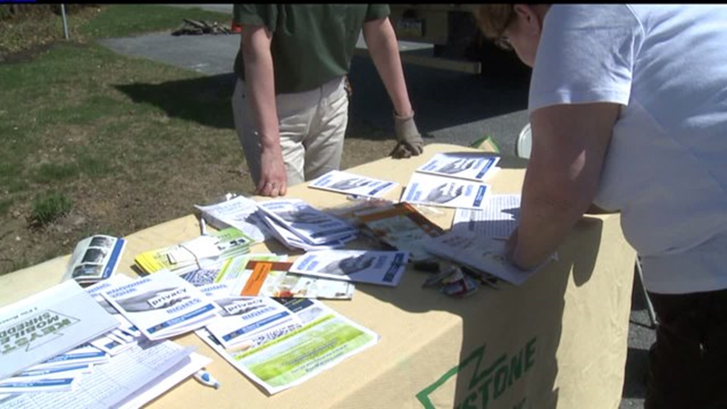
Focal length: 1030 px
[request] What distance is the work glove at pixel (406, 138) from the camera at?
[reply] ~2.97 m
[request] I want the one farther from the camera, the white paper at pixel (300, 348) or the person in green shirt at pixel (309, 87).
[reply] the person in green shirt
